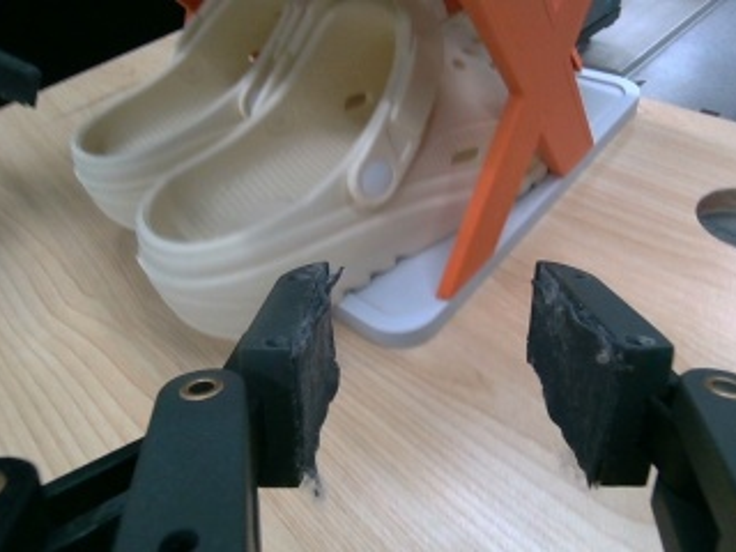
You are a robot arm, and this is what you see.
[INFO] estimated depth of the point at (396, 343) (inches): 8.8
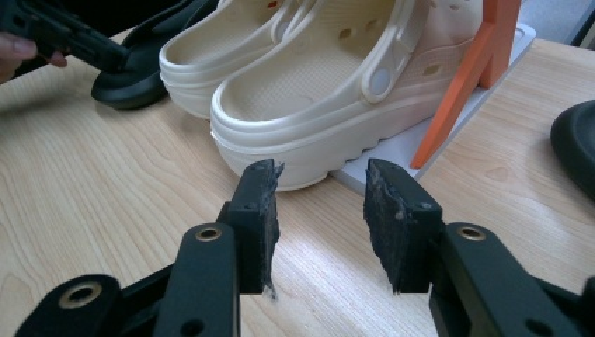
[INFO] estimated depth of the point at (215, 188) (inches): 9.0
